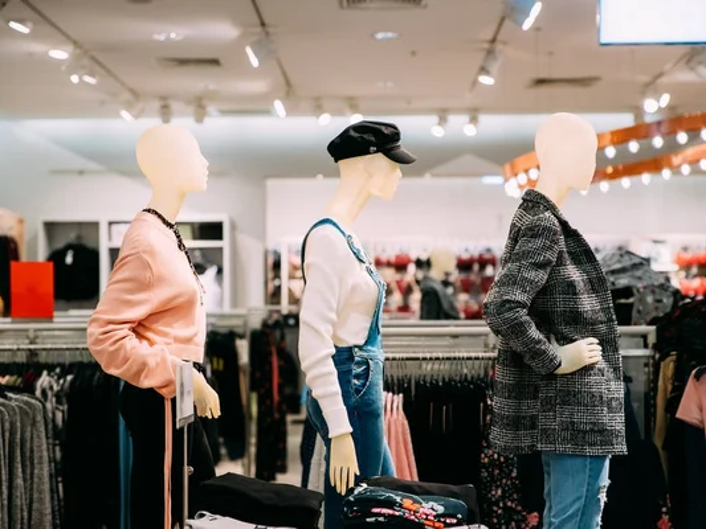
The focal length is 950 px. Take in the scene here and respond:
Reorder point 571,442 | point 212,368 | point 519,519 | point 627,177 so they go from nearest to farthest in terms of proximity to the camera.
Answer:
point 571,442, point 519,519, point 212,368, point 627,177

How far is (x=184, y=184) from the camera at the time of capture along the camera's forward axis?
263 centimetres

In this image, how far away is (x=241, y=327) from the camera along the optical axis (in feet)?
20.4

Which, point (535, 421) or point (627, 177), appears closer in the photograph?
point (535, 421)

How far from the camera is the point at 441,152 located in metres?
11.1

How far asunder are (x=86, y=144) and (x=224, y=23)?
4880 mm

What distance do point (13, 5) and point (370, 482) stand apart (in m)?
5.29

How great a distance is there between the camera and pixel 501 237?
423 inches

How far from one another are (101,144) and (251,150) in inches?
69.1

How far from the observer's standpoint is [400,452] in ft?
11.8

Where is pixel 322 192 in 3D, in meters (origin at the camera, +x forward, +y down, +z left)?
(10.84, -0.82, 0.35)

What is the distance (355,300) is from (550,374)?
0.53 meters

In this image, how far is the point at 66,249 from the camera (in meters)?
10.7

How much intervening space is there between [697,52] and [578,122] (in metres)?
5.29

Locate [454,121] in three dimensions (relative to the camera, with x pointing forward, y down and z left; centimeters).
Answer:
(1100, -166, -118)

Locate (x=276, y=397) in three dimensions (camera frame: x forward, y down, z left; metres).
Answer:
(5.96, 0.83, 0.48)

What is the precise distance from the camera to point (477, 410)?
366 cm

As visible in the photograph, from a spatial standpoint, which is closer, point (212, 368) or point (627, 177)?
point (212, 368)

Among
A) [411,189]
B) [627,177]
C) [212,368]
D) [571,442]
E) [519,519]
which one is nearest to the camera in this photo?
[571,442]

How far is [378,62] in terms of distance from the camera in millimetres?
8084

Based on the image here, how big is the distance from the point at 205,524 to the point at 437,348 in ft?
7.13

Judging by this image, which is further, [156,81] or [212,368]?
[156,81]

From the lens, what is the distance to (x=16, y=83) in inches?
353
